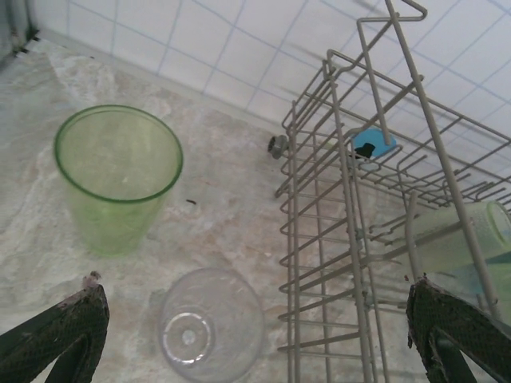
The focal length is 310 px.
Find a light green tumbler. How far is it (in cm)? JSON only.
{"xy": [120, 157], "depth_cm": 26.4}
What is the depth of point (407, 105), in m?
0.492
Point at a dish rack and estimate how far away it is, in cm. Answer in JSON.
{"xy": [334, 241], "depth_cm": 40.0}
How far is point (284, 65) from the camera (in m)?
0.456
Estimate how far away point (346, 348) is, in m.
0.366
